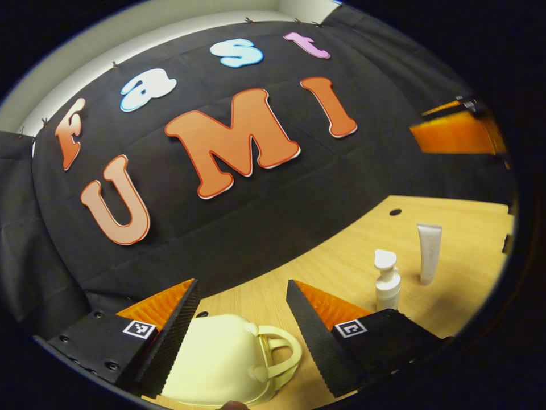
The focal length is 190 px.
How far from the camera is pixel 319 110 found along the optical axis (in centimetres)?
63.8

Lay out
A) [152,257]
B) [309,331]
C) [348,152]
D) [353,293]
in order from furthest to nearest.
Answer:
1. [348,152]
2. [152,257]
3. [353,293]
4. [309,331]

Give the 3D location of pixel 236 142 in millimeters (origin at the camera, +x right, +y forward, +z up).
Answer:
(-114, 564, 236)

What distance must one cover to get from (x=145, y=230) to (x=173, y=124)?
436 mm

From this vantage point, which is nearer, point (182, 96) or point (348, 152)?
point (182, 96)

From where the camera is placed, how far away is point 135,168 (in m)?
0.480

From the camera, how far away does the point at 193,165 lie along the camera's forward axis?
0.544 m

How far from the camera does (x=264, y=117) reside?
578 mm

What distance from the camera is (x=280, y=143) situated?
2.011 feet

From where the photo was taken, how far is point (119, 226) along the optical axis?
1.603ft

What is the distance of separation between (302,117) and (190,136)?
1.398ft

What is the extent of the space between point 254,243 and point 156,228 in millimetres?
365

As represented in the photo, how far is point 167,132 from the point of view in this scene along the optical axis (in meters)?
0.487

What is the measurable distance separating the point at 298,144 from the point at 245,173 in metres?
0.236

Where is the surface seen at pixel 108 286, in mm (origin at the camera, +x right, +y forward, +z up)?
(-705, 474, -421)

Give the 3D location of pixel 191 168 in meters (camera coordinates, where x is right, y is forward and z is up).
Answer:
(-0.264, 0.544, 0.140)

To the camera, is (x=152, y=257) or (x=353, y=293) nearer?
(x=353, y=293)

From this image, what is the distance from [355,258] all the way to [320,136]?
52.3 cm

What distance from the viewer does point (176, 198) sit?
545 mm

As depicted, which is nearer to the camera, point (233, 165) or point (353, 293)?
point (353, 293)

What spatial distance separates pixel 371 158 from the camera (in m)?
0.702

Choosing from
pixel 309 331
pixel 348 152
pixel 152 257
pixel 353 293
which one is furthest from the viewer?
pixel 348 152

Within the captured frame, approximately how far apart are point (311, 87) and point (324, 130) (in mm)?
215
